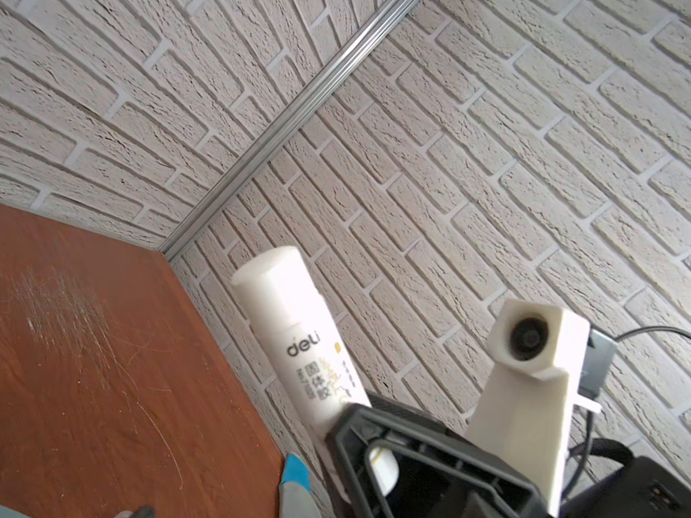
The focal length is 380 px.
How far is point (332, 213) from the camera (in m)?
0.75
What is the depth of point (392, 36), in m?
0.73
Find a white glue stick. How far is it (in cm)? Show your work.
Pixel: (294, 326)
Opposite edges: (276, 373), (341, 339)
Span in the image = √((341 − 276)² + (373 − 339)²) = 73 px
True span ≈ 2.4 cm
Depth = focal length × true span ÷ span in the image = 380 × 2.4 ÷ 73 = 12.5 cm
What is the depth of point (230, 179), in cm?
81.0
